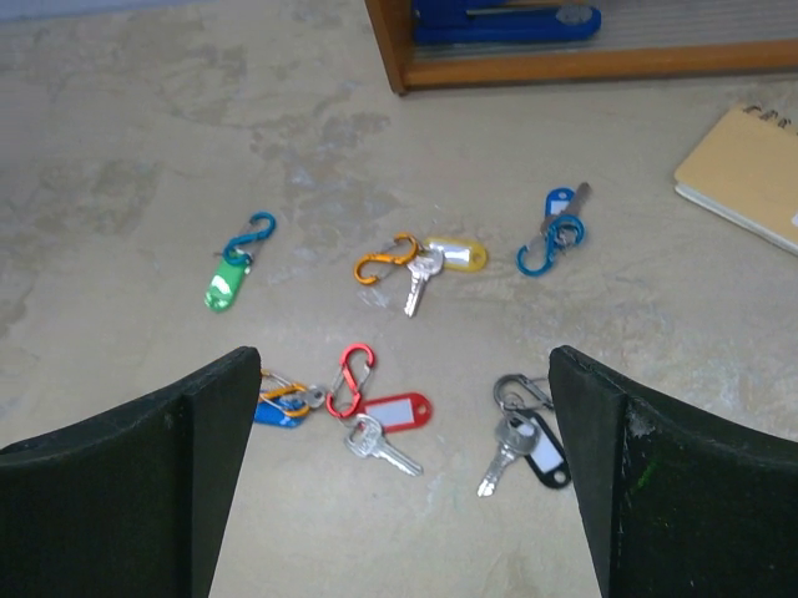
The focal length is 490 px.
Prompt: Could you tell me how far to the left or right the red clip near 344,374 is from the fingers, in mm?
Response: 40 left

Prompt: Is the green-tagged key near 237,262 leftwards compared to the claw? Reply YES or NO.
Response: YES.

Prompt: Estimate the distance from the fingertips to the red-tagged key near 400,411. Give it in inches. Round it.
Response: 7

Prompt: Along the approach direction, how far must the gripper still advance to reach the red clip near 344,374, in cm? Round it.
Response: 9

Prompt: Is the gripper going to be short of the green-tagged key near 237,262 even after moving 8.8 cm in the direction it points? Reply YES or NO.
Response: YES.

